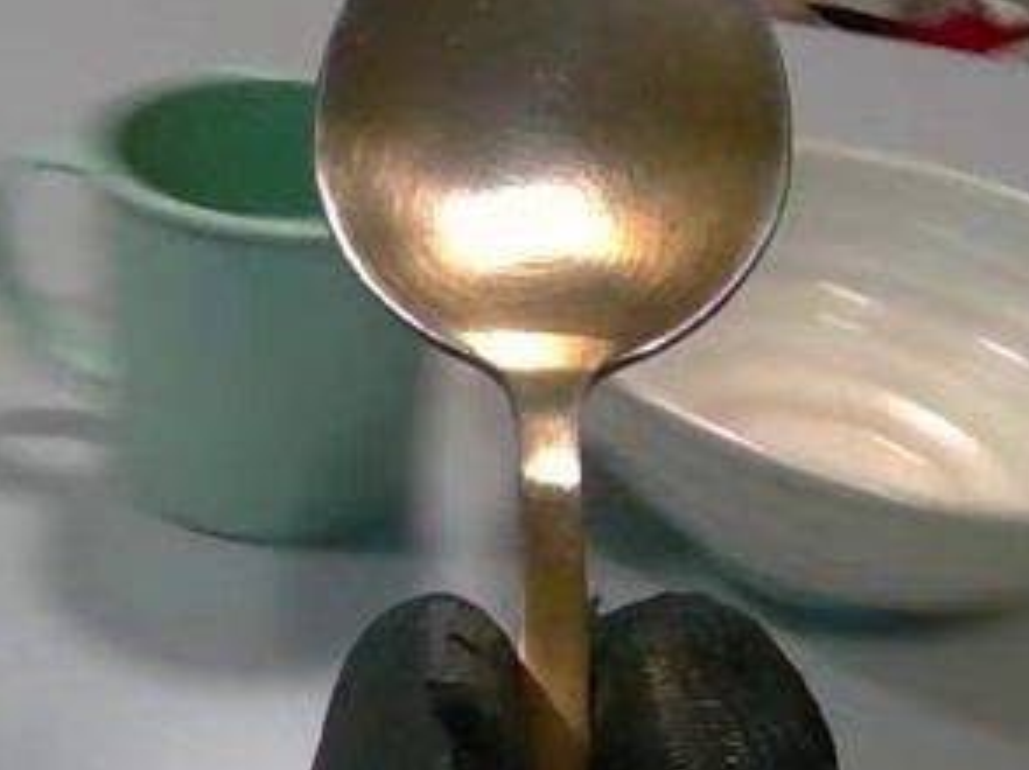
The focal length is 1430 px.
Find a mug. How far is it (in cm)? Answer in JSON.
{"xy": [257, 376], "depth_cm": 29.8}
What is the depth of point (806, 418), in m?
0.364
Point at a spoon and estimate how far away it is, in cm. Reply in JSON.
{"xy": [554, 106], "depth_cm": 13.0}
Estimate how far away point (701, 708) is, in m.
0.080
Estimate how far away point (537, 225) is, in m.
0.129
